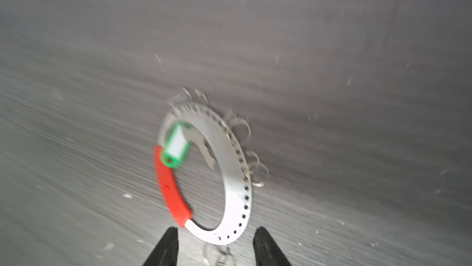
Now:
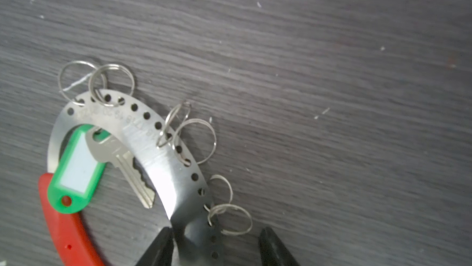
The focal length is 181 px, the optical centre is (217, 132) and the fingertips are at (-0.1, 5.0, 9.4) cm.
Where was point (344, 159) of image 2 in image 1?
[326, 143]
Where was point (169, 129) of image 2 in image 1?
[225, 125]
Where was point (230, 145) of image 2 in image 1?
[258, 134]
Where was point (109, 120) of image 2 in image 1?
[193, 118]
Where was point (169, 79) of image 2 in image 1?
[226, 98]
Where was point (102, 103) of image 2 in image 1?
[190, 110]
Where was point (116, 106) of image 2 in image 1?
[198, 111]
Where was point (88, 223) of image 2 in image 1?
[177, 175]
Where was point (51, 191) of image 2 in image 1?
[162, 154]
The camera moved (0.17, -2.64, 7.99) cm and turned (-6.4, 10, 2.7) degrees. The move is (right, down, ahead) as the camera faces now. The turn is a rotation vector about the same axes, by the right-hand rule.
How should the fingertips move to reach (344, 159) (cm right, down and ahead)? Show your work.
Match in image 1: (326, 143)
Lens distortion: small
With the camera's turn undone = (326, 143) rotated by (6.4, -10, -2.7) degrees = (287, 119)
Shift in x = 287 - 344 = -57 px
Pixels from centre = 287 - 217 = 70 px
Depth = (focal length * move right - pixels from centre * move ahead) / shift = (181 * 0.17 - 70 * 7.99) / (-57) = (30.77 - 559.3) / (-57) = -528.53 / (-57) = 9.3 cm
Right of the camera = (x - centre x) * depth / focal length = (344 - 217) * 9.3 / 181 = 6.5 cm
Down from the camera = (y - centre y) * depth / focal length = (159 - 132) * 9.3 / 181 = 1.4 cm
From the fingertips = (right, down, depth) - fingertips = (6.5, 1.4, 9.3) - (-0.1, 5.0, 9.4) = (6.6, -3.6, -0.1) cm
Is that point where the fingertips would close? no
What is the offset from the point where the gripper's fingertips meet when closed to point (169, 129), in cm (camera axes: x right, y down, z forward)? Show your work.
Match in image 1: (225, 125)
Lens distortion: small
With the camera's turn undone = (225, 125) rotated by (6.4, -10, -2.7) degrees = (192, 105)
Shift in y = 105 - 129 = -24 px
Pixels from centre = 105 - 132 = -27 px
Depth = (focal length * move down - pixels from centre * move ahead) / shift = (181 * (-2.64) - (-27) * 7.99) / (-24) = (-477.84 - (-215.73)) / (-24) = -262.11 / (-24) = 10.9 cm
Right of the camera = (x - centre x) * depth / focal length = (169 - 217) * 10.9 / 181 = -2.9 cm
Down from the camera = (y - centre y) * depth / focal length = (129 - 132) * 10.9 / 181 = -0.2 cm
From the fingertips = (right, down, depth) - fingertips = (-2.9, -0.2, 10.9) - (-0.1, 5.0, 9.4) = (-2.8, -5.2, 1.5) cm
Is that point where the fingertips would close? no
